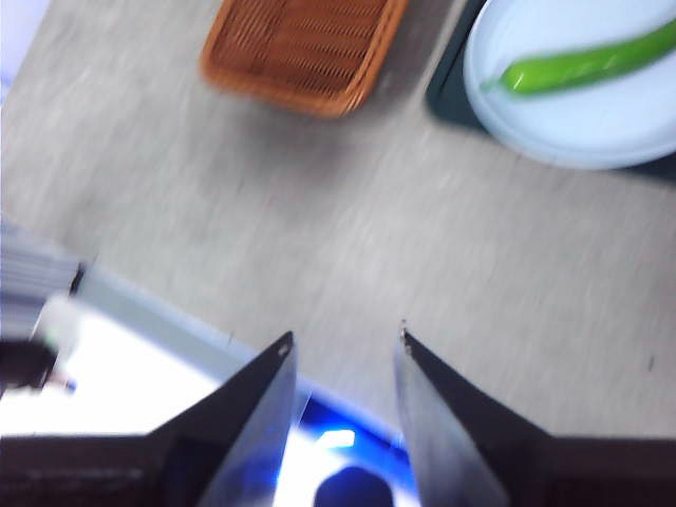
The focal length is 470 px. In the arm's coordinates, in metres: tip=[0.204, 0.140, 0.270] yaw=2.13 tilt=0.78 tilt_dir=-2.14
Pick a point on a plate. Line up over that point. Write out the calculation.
Plate: pixel (611, 124)
Where the gripper would land: (475, 386)
Offset right in the picture ≈ 0.116 m
Offset up in the picture ≈ 0.189 m
Picture right, in the arm's axes = (cos(yaw), sin(yaw)) = (cos(2.13), sin(2.13)) = (-0.531, 0.848)
Picture up, in the arm's axes = (-sin(yaw), cos(yaw)) = (-0.848, -0.531)
Move = offset right * picture right + offset up * picture up = 0.116 * (-0.531, 0.848) + 0.189 * (-0.848, -0.531) = (-0.222, -0.002) m
New position = tip + move = (0.204, 0.140) + (-0.222, -0.002) = (-0.018, 0.138) m
Length of the move = sqrt((-0.222)^2 + (-0.002)^2) = 0.222 m
Lined up before moving (within 0.02 m)? 0.222 >= 0.02, so no
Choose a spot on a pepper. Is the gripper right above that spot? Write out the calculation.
Pepper: pixel (539, 74)
Where the gripper would land: (475, 386)
Offset right in the picture ≈ 0.071 m
Offset up in the picture ≈ 0.225 m
Picture right, in the arm's axes = (cos(yaw), sin(yaw)) = (cos(2.13), sin(2.13)) = (-0.531, 0.848)
Picture up, in the arm's axes = (-sin(yaw), cos(yaw)) = (-0.848, -0.531)
Move = offset right * picture right + offset up * picture up = 0.071 * (-0.531, 0.848) + 0.225 * (-0.848, -0.531) = (-0.229, -0.059) m
New position = tip + move = (0.204, 0.140) + (-0.229, -0.059) = (-0.025, 0.081) m
Length of the move = sqrt((-0.229)^2 + (-0.059)^2) = 0.236 m
Lined up (within 0.02 m)? 0.236 >= 0.02, so no
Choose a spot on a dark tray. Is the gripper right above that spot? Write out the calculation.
Dark tray: pixel (447, 97)
Where the gripper would land: (475, 386)
Offset right in the picture ≈ -0.003 m
Offset up in the picture ≈ 0.245 m
Picture right, in the arm's axes = (cos(yaw), sin(yaw)) = (cos(2.13), sin(2.13)) = (-0.531, 0.848)
Picture up, in the arm's axes = (-sin(yaw), cos(yaw)) = (-0.848, -0.531)
Move = offset right * picture right + offset up * picture up = -0.003 * (-0.531, 0.848) + 0.245 * (-0.848, -0.531) = (-0.206, -0.133) m
New position = tip + move = (0.204, 0.140) + (-0.206, -0.133) = (-0.002, 0.007) m
Length of the move = sqrt((-0.206)^2 + (-0.133)^2) = 0.245 m
Lined up (within 0.02 m)? 0.245 >= 0.02, so no
